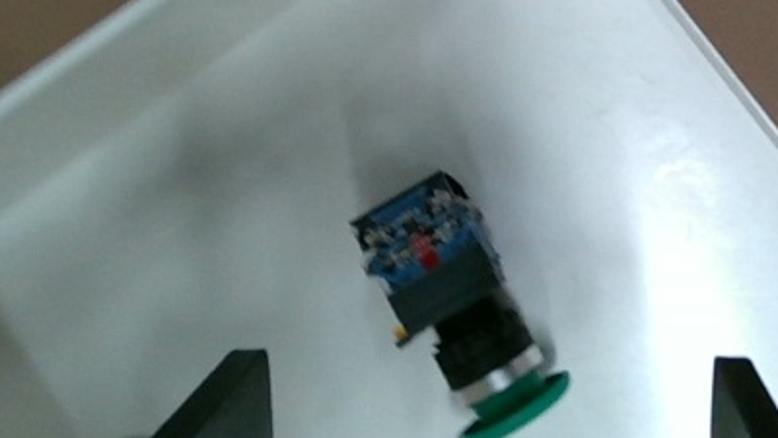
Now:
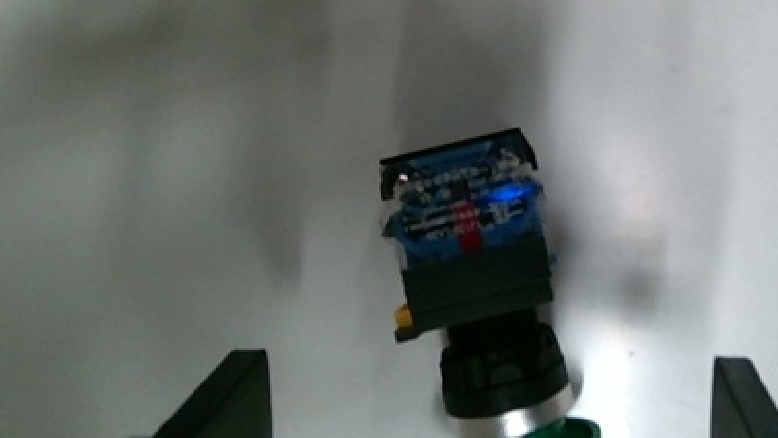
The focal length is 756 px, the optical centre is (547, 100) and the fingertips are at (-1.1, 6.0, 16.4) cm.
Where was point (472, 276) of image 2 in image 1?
[438, 285]
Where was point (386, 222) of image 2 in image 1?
[367, 266]
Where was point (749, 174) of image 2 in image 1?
[633, 154]
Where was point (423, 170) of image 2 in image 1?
[381, 221]
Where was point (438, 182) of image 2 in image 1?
[394, 225]
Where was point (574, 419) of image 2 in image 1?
[553, 374]
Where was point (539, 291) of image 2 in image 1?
[489, 281]
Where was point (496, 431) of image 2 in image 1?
[487, 390]
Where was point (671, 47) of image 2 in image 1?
[545, 78]
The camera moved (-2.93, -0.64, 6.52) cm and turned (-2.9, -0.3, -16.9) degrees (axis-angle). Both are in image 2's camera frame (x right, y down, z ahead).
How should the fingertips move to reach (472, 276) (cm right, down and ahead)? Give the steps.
In image 1: (438, 285)
Lens distortion: small
Without the rotation = (438, 285) rotated by (2.9, 0.3, 16.9) degrees = (400, 207)
Parallax in x = 400 - 472 = -72 px
Pixels from centre = 400 - 547 = -147 px
Depth = (focal length · move right - pixels from centre · move ahead) / parallax = (756 · (-2.93) - (-147) · 6.52) / (-72) = (-2215.08 - (-958.44)) / (-72) = -1256.64 / (-72) = 17.5 cm
Right of the camera = (x - centre x) · depth / focal length = (472 - 547) · 17.5 / 756 = -1.7 cm
Down from the camera = (y - centre y) · depth / focal length = (276 - 100) · 17.5 / 756 = 4.1 cm
From the fingertips = (right, down, depth) - fingertips = (-1.7, 4.1, 17.5) - (-1.1, 6.0, 16.4) = (-0.6, -1.9, 1.1) cm
If I closed now, would that point be between the fingertips? maybe
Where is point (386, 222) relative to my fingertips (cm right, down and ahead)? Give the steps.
In image 1: (367, 266)
Lens distortion: small
Without the rotation = (367, 266) rotated by (2.9, 0.3, 16.9) degrees = (338, 169)
Parallax in y = 169 - 222 = -53 px
Pixels from centre = 169 - 100 = 69 px
Depth = (focal length · move down - pixels from centre · move ahead) / parallax = (756 · (-0.64) - 69 · 6.52) / (-53) = (-483.84 - 449.88) / (-53) = -933.72 / (-53) = 17.6 cm
Right of the camera = (x - centre x) · depth / focal length = (386 - 547) · 17.6 / 756 = -3.7 cm
Down from the camera = (y - centre y) · depth / focal length = (222 - 100) · 17.6 / 756 = 2.8 cm
From the fingertips = (right, down, depth) - fingertips = (-3.7, 2.8, 17.6) - (-1.1, 6.0, 16.4) = (-2.6, -3.2, 1.2) cm
If I closed now, would that point be between the fingertips? no
